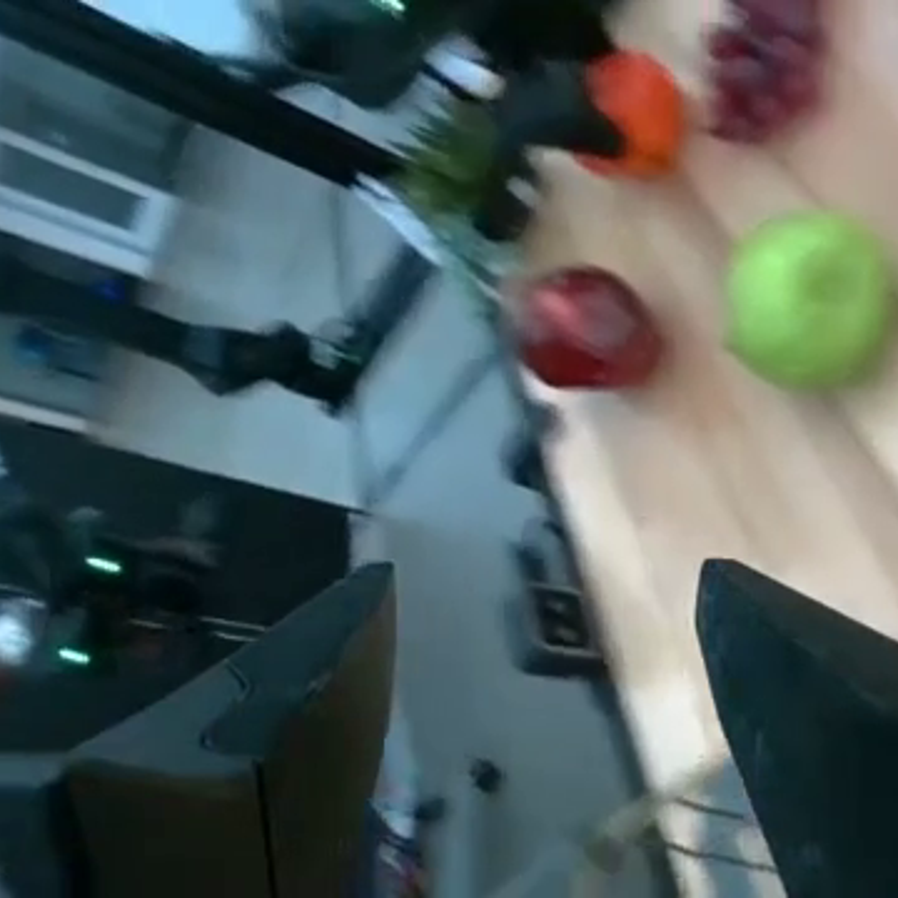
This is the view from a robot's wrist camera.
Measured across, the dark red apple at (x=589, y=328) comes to 79 mm.
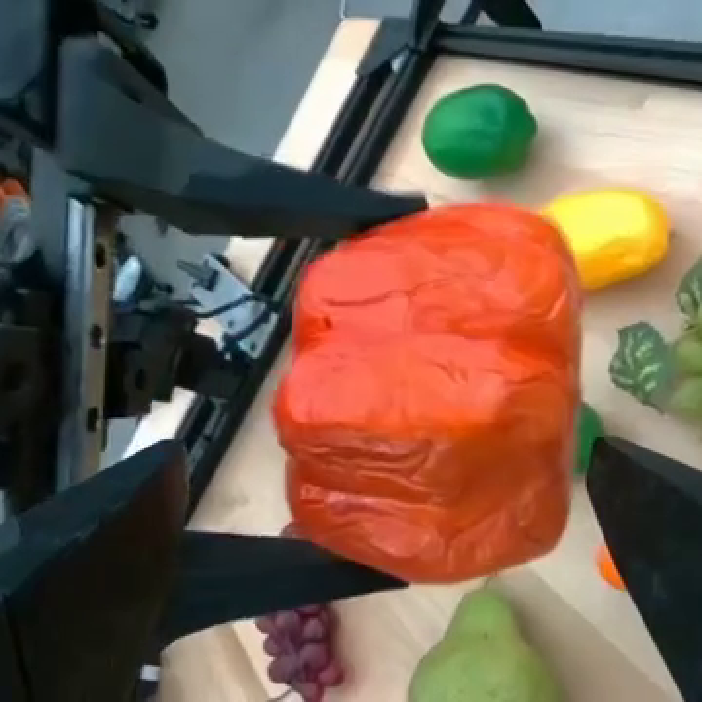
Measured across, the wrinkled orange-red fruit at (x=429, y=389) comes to 51 mm.
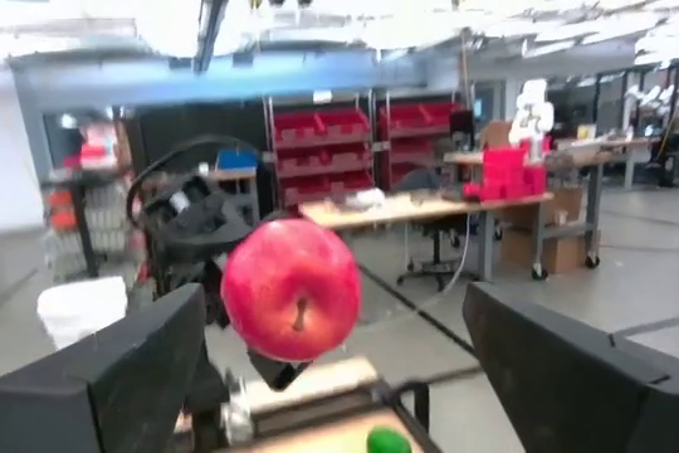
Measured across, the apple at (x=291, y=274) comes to 77 mm.
